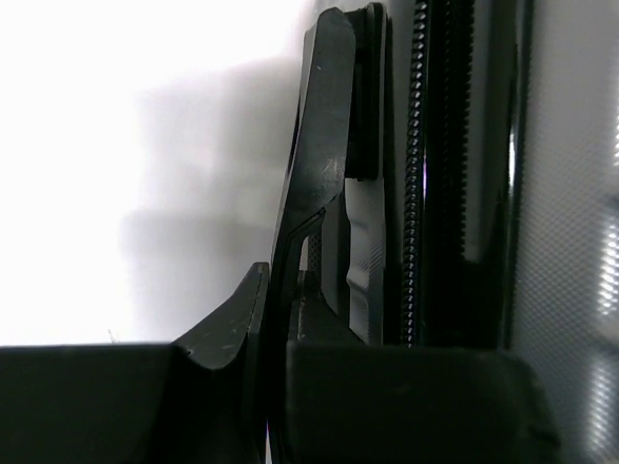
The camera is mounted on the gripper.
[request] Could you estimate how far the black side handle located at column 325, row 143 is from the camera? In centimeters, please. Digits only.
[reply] 10.3
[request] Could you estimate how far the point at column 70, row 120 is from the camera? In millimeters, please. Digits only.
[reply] 159
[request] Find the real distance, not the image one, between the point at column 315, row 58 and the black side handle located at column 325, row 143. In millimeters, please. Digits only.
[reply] 21
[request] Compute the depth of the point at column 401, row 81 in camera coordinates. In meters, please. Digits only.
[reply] 0.104
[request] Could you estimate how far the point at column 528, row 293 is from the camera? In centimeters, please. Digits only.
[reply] 8.7
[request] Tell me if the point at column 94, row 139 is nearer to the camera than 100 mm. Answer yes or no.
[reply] no
